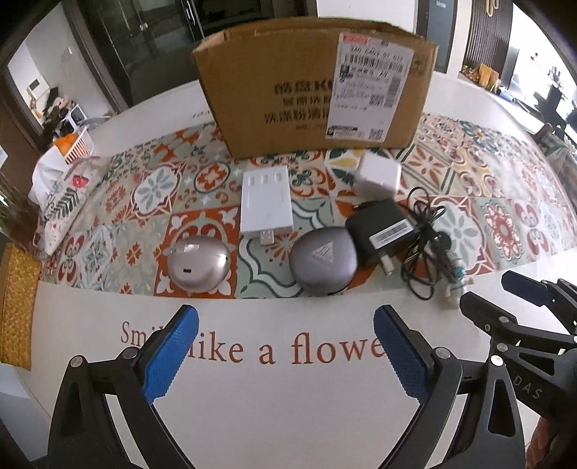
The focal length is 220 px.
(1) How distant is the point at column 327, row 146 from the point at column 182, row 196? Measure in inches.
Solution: It's about 7 inches.
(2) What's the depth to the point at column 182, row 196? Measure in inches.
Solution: 10 inches or so.
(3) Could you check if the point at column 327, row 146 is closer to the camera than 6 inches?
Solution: no
